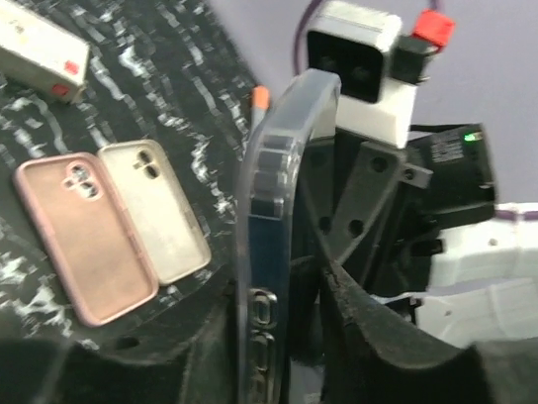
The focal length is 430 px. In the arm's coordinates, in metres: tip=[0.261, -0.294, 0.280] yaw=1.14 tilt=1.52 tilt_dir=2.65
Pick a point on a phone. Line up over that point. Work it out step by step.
Phone: pixel (74, 205)
Where the gripper would land: (1, 387)
Offset right in the image ≈ 0.003 m
Offset up in the image ≈ 0.156 m
Image right, in the arm's axes = (cos(yaw), sin(yaw)) = (cos(1.14), sin(1.14)) = (0.418, 0.909)
Image up, in the arm's axes = (-sin(yaw), cos(yaw)) = (-0.909, 0.418)
Move = offset right * image right + offset up * image up = 0.003 * (0.418, 0.909) + 0.156 * (-0.909, 0.418) = (-0.141, 0.068) m
Target = tip + move = (0.261, -0.294) + (-0.141, 0.068) = (0.120, -0.226) m
Distance to move = sqrt((-0.141)^2 + 0.068^2) = 0.157 m
Lined up before moving (within 0.02 m)? 0.157 >= 0.02, so no
